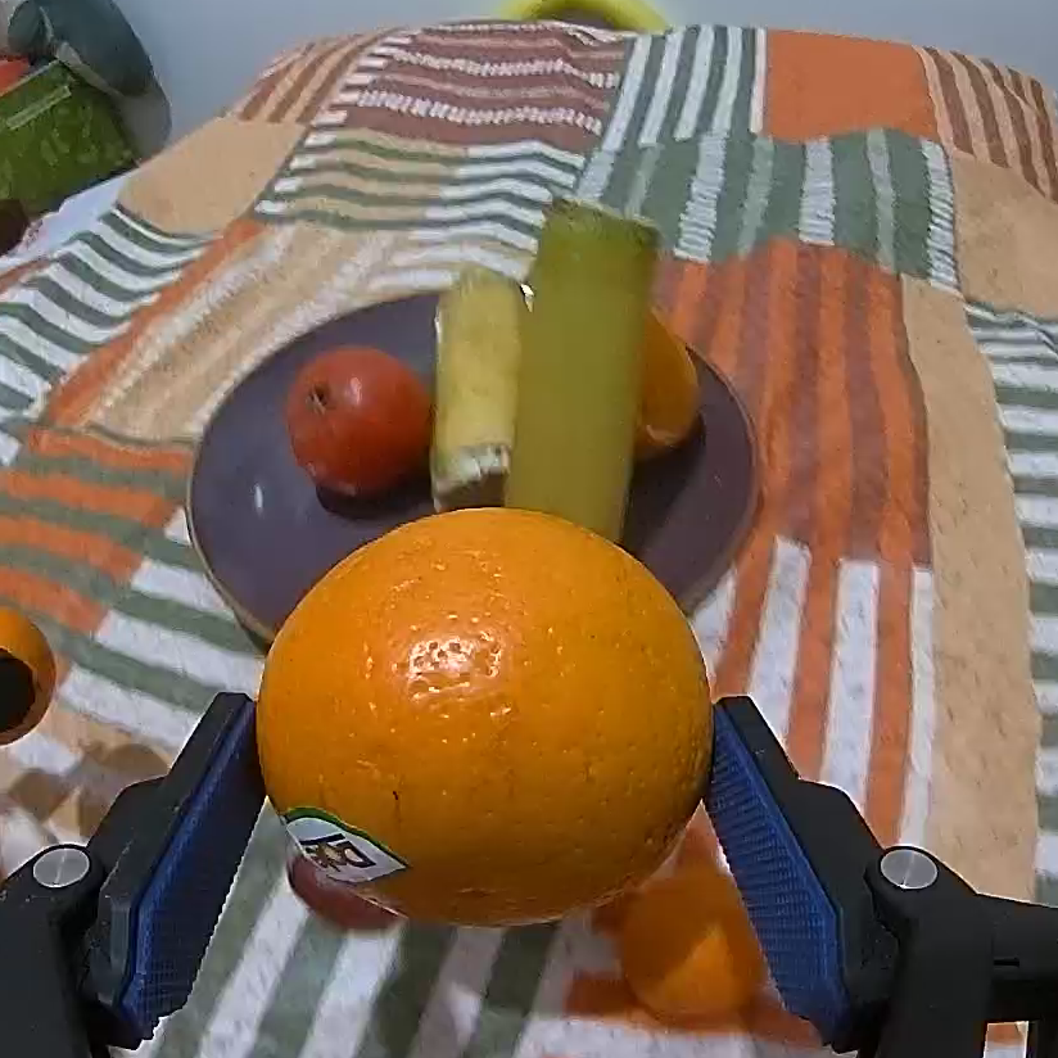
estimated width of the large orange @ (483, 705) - 6.2 centimeters
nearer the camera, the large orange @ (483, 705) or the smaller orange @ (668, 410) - the large orange
